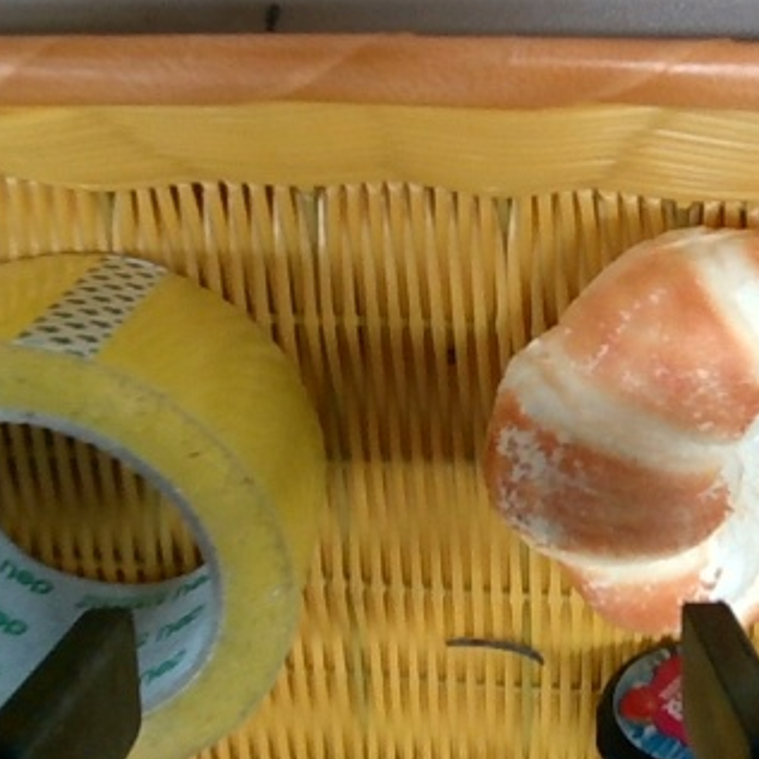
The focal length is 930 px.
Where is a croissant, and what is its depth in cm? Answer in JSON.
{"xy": [671, 424], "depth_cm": 17.9}
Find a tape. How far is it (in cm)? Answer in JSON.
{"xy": [25, 506], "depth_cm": 24.3}
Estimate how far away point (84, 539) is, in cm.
24.6
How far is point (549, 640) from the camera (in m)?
0.256
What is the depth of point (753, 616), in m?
0.210
